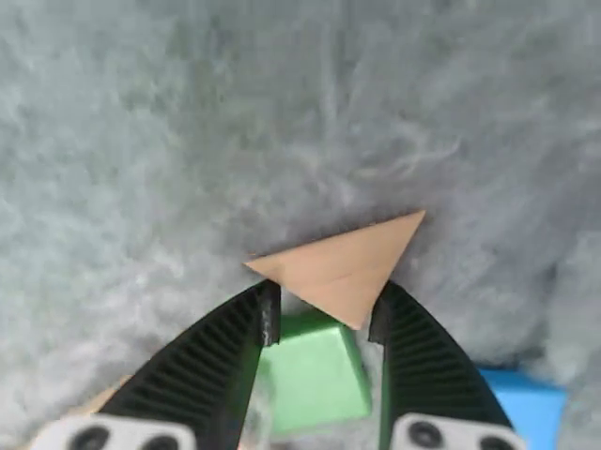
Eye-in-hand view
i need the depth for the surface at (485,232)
10.9 cm.

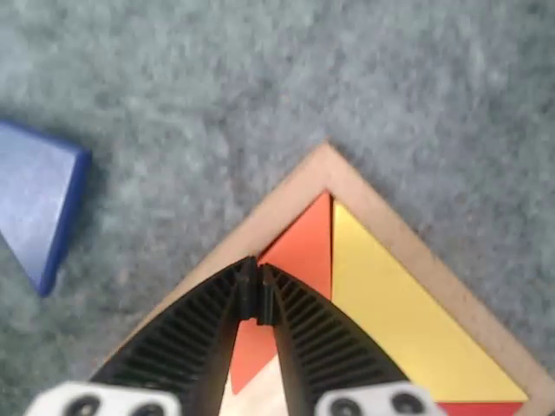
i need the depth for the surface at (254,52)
11.1 cm.

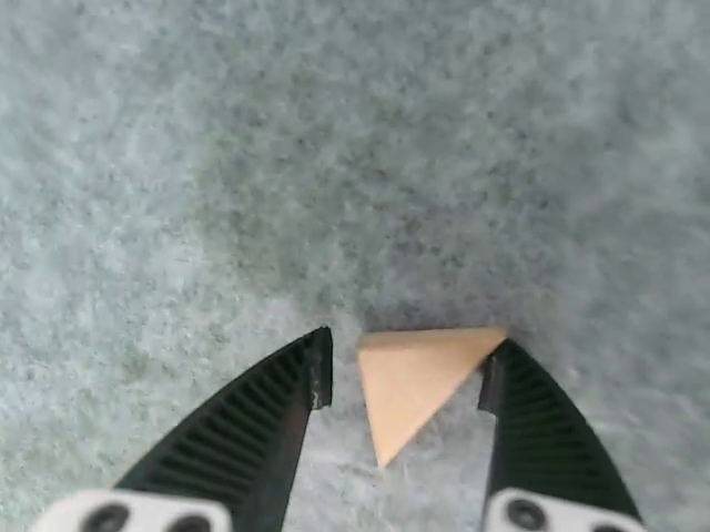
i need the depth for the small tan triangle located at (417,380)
11.0 cm.

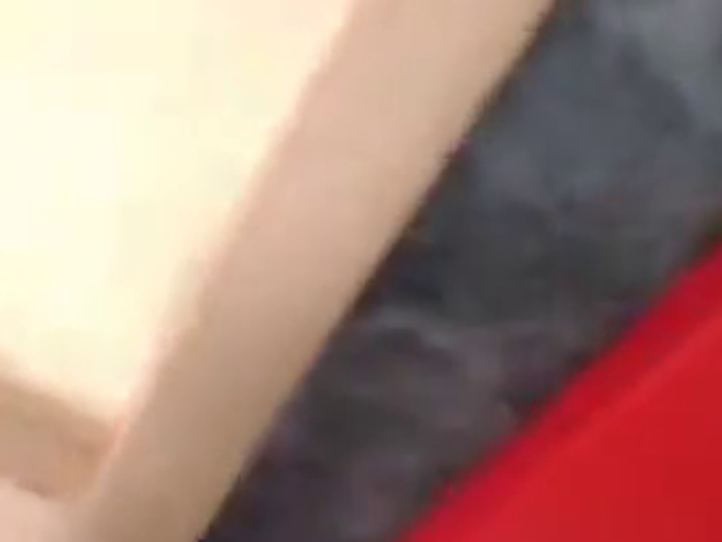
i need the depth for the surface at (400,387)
10.2 cm.

